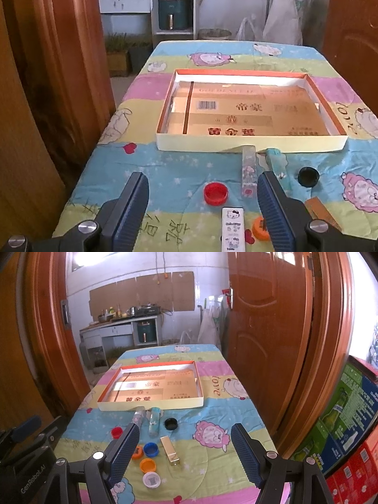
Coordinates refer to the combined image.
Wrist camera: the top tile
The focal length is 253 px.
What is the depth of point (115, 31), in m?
2.10
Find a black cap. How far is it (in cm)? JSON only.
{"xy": [309, 177], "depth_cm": 31.8}
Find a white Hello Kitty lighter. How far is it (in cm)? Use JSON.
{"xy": [234, 238], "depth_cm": 24.7}
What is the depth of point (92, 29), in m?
0.35
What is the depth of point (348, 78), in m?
0.97
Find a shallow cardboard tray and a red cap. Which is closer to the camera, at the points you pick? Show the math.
Shallow cardboard tray: pixel (250, 139), depth ≈ 36.2 cm
Red cap: pixel (216, 191), depth ≈ 30.7 cm
Compare the depths: 30.7 < 36.2
Closer: red cap
